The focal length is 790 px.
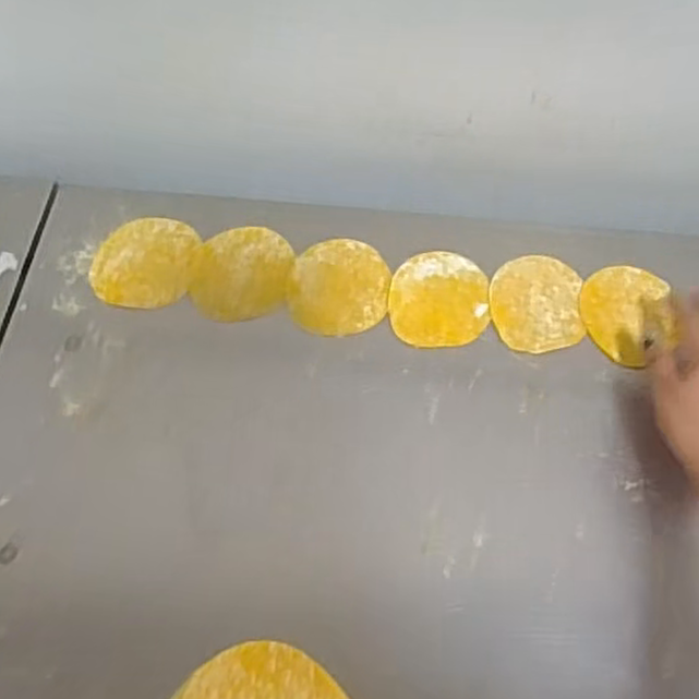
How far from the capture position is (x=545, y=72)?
32.46 inches

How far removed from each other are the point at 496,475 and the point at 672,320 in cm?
18.3

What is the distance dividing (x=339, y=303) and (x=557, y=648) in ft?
0.923

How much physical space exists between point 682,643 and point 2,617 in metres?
0.415

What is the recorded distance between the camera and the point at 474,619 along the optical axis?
50.8 centimetres

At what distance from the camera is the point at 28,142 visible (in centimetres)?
74.5

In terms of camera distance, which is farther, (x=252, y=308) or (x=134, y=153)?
(x=134, y=153)

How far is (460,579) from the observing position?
1.695 feet

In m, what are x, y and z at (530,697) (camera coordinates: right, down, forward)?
(0.111, 0.211, 0.486)

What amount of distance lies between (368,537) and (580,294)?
243 mm

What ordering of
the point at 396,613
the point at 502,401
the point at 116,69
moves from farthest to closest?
the point at 116,69 → the point at 502,401 → the point at 396,613

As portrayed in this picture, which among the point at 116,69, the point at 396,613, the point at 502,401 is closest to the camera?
the point at 396,613

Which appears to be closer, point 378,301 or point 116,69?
point 378,301

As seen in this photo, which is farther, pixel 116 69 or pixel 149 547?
pixel 116 69

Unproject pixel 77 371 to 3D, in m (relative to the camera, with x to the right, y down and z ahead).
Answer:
(-0.189, 0.014, 0.587)

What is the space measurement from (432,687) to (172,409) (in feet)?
0.823

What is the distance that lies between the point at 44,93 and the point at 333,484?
0.446 meters

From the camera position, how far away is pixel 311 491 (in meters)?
0.548

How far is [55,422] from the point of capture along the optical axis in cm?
57.1

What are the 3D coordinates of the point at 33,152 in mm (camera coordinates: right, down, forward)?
(-285, -181, 748)

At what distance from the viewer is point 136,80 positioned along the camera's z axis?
2.445ft

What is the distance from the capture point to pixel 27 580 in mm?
525

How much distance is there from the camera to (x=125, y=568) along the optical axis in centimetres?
52.9
